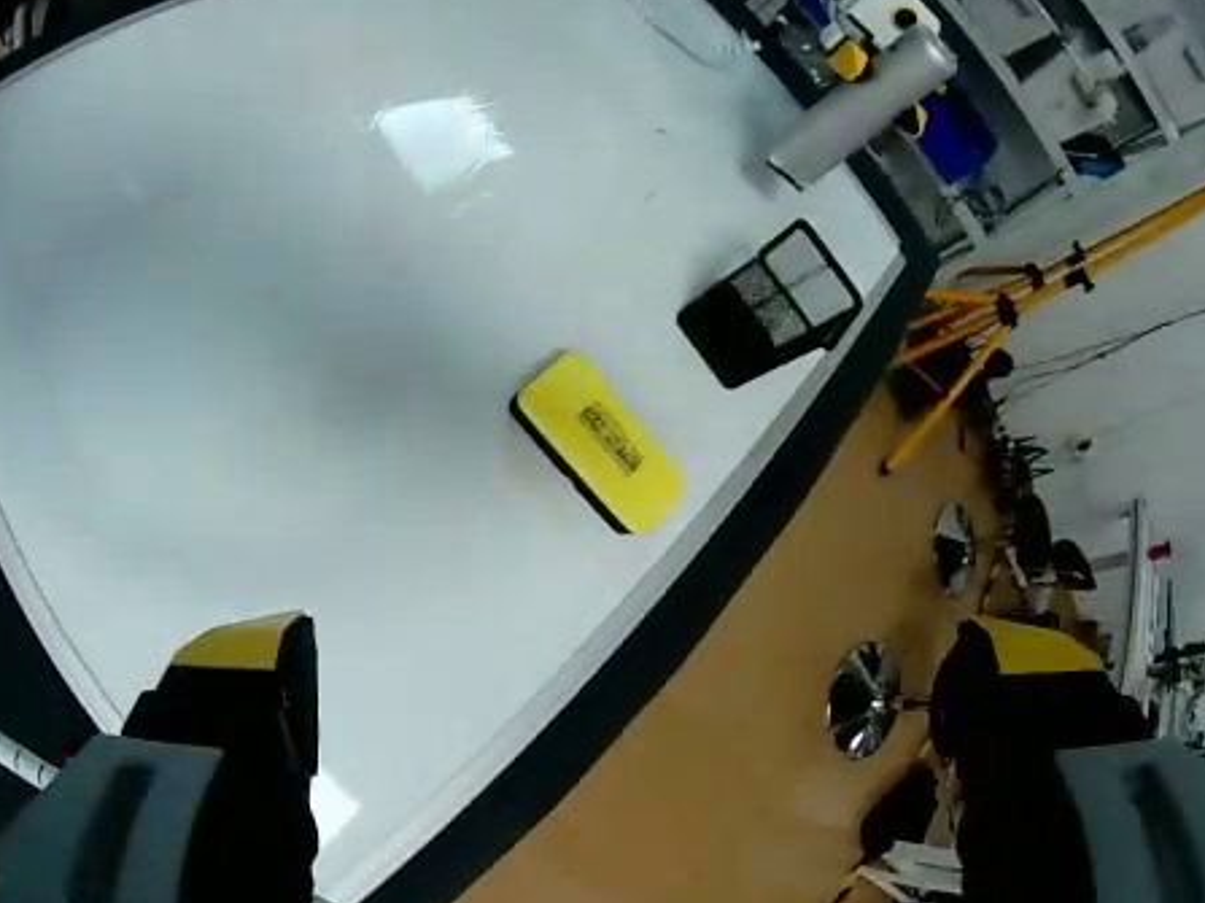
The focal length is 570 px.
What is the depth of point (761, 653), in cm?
131.2
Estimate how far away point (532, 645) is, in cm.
28.6
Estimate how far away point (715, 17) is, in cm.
64.6
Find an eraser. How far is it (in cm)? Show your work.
Location: (599, 440)
Opposite edges: (537, 371), (667, 518)
Size in pixels = √((667 - 537)² + (518 - 371)²) = 196 px
Physical size ≈ 11.5 cm
Depth = focal length · physical size / size in pixels = 570 · 11.5 / 196 = 33.4 cm
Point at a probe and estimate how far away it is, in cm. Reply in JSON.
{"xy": [863, 119], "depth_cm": 39.5}
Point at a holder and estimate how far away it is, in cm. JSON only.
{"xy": [772, 300], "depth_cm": 35.9}
